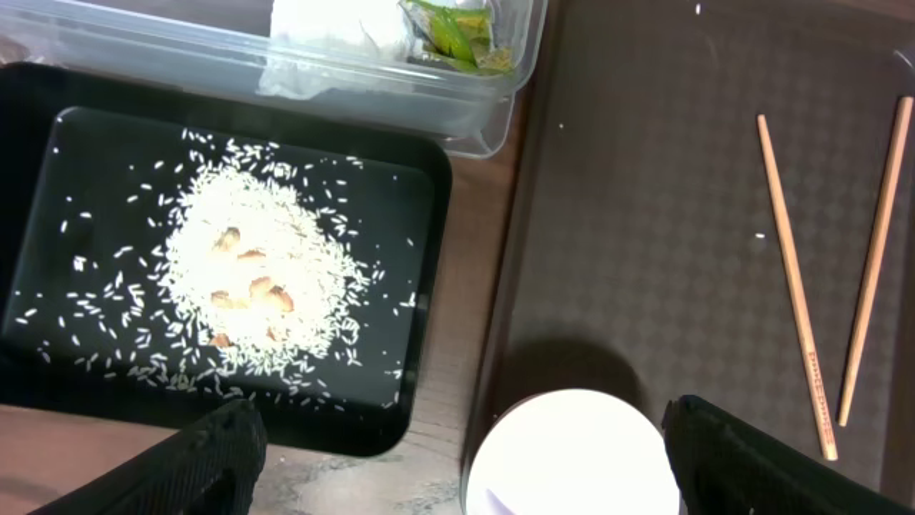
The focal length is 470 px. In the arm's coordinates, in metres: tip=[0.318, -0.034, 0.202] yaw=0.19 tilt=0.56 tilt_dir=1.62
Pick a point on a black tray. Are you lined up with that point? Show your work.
Black tray: pixel (90, 128)
Going straight down, the gripper lands at: (429, 341)
Error right in the picture ≈ -0.224 m
Error up in the picture ≈ 0.135 m
Picture right, in the arm's axes = (cos(yaw), sin(yaw)) = (cos(0.19), sin(0.19)) = (0.982, 0.189)
Picture up, in the arm's axes = (-sin(yaw), cos(yaw)) = (-0.189, 0.982)
Move = error right * picture right + error up * picture up = -0.224 * (0.982, 0.189) + 0.135 * (-0.189, 0.982) = (-0.245, 0.090) m
Goal = tip + move = (0.318, -0.034) + (-0.245, 0.090) = (0.073, 0.056) m
Length of the move = sqrt((-0.245)^2 + 0.090^2) = 0.261 m
Lined up (within 0.02 m)? 0.261 >= 0.02, so no
